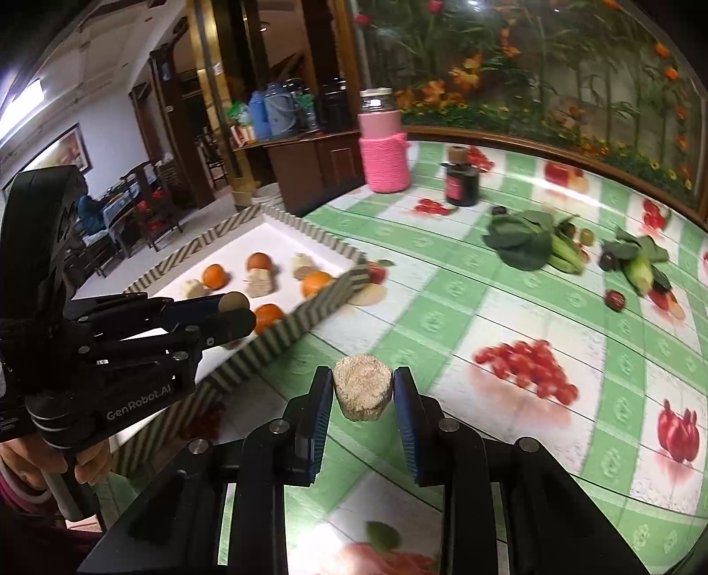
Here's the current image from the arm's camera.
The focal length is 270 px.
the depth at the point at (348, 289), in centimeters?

Around 25.4 cm.

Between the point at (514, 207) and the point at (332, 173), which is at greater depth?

The point at (332, 173).

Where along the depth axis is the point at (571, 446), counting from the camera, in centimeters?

Around 12.8 cm.

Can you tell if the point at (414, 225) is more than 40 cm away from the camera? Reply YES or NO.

NO.

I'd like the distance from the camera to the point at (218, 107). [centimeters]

Around 145.2 cm.

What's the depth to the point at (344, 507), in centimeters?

Around 13.2 cm.

